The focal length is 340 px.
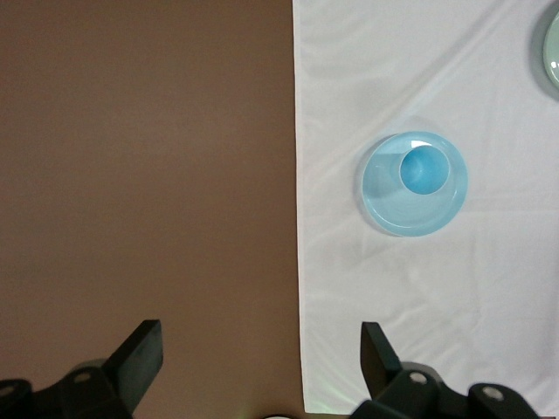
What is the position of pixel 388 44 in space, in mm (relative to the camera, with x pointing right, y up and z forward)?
(178, 283, 565)

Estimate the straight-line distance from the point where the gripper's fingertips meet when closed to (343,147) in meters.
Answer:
0.48

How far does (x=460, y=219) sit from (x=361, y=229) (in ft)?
0.59

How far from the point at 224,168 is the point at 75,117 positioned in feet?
0.92

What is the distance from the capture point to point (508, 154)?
0.59 m

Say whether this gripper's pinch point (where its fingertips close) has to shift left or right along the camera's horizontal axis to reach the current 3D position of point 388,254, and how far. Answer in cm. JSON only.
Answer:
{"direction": "right", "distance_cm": 20.6}

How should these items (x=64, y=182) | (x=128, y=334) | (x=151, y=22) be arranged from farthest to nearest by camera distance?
(x=128, y=334)
(x=64, y=182)
(x=151, y=22)

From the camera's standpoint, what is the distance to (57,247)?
0.63 metres

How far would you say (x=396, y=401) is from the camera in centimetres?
9.3

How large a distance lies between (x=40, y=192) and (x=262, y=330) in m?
0.49

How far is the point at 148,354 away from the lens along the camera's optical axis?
0.452ft

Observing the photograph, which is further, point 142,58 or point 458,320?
point 458,320

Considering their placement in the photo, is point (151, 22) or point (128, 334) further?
point (128, 334)

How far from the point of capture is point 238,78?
1.902 feet

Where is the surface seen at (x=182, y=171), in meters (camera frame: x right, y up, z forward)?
(-0.178, 0.075, 0.608)

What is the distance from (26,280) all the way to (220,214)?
402 mm

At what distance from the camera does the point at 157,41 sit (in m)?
0.57

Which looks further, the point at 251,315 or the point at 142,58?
the point at 251,315

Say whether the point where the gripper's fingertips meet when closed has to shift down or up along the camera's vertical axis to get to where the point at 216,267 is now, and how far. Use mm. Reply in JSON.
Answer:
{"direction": "down", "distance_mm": 40}

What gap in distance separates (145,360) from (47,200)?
622 millimetres

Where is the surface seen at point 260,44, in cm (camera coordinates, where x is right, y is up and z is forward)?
(-3.6, 28.6, 57.0)

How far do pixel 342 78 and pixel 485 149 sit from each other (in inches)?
11.00

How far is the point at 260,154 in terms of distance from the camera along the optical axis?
600 millimetres

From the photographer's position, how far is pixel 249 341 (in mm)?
657

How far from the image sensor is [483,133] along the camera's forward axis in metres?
0.59

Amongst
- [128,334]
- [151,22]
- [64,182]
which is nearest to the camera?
[151,22]

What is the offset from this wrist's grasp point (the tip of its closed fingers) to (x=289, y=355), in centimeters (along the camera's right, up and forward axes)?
(2.5, -21.7, 49.6)
